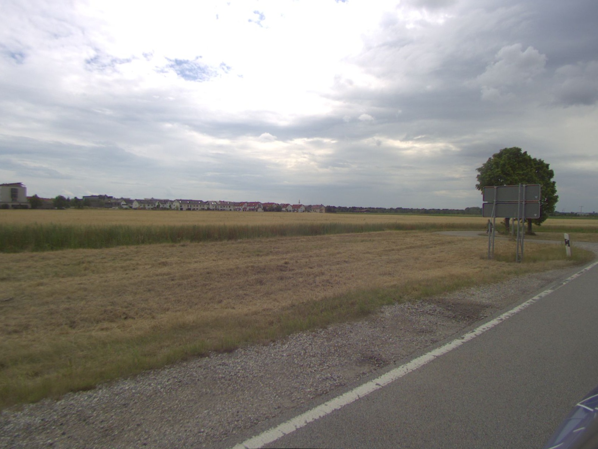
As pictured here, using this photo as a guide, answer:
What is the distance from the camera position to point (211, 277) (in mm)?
9149

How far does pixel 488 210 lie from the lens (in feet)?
51.6

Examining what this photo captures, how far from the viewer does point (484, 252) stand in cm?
1653

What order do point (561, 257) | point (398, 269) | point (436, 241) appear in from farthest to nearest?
point (436, 241) → point (561, 257) → point (398, 269)

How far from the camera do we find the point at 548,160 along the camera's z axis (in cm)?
4184

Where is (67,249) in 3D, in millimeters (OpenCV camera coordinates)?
(-8802, 918, 13888)

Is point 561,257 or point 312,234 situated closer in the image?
point 561,257

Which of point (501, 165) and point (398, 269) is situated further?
point (501, 165)

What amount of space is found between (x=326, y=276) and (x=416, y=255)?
276 inches

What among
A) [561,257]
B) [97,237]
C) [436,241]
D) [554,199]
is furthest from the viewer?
[554,199]

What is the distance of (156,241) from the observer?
17.9m

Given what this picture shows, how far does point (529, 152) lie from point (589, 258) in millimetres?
26053

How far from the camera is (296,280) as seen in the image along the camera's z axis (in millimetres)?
8868

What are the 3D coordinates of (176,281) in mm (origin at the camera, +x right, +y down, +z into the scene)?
(-2822, 1260, 8514)

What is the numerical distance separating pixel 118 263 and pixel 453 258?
481 inches

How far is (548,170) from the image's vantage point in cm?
4096

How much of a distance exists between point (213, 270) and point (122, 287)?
2.57 metres

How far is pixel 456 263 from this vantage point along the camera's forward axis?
1334 cm

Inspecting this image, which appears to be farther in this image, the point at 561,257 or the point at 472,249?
the point at 472,249

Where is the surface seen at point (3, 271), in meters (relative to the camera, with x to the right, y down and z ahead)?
(-7.44, 1.13, 9.18)

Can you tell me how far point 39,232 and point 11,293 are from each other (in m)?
9.64

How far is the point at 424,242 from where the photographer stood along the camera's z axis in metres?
21.7

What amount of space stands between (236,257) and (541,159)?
132 feet
